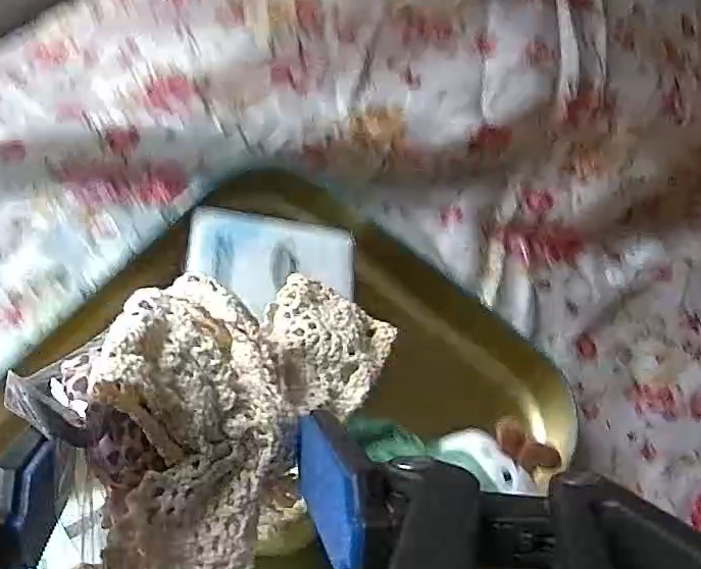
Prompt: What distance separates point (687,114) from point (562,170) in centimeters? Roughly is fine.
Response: 8 centimetres

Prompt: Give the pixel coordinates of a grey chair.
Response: I can't see the grey chair here.

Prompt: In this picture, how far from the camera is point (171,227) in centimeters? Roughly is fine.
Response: 32 centimetres

